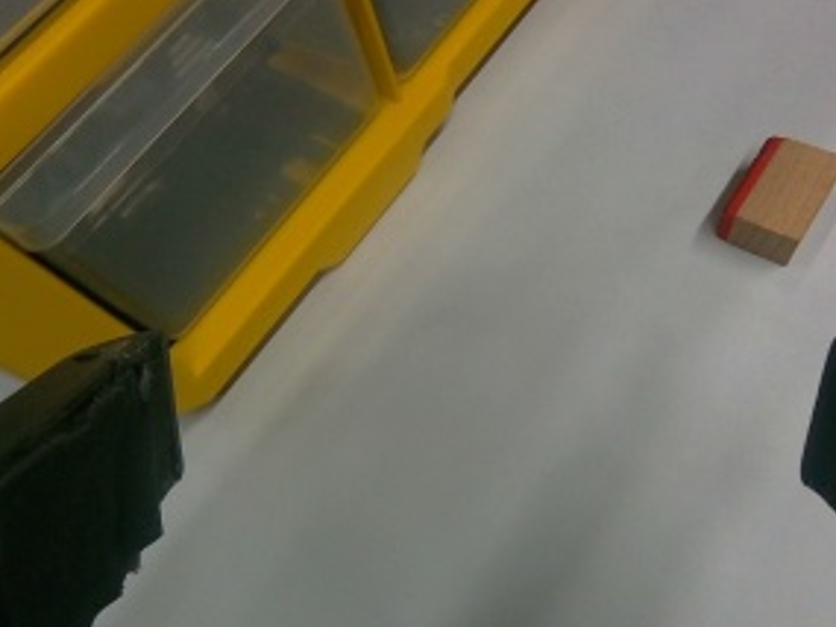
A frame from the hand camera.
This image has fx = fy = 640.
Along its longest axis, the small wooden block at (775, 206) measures 38 millimetres.
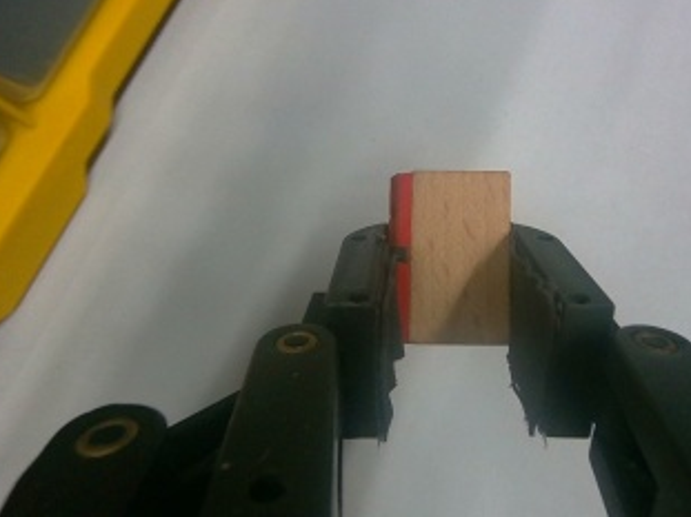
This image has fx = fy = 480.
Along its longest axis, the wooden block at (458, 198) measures 31 millimetres.
